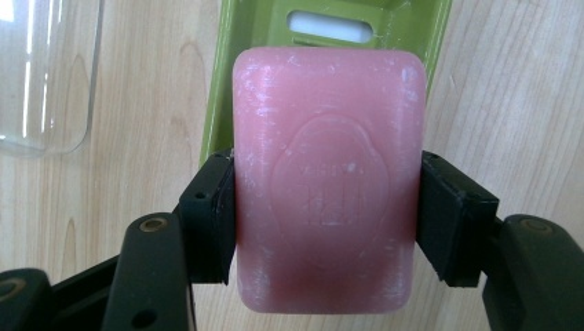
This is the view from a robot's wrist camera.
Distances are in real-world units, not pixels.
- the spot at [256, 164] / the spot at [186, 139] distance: 11 centimetres
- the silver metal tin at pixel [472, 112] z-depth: not in view
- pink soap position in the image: [328, 200]
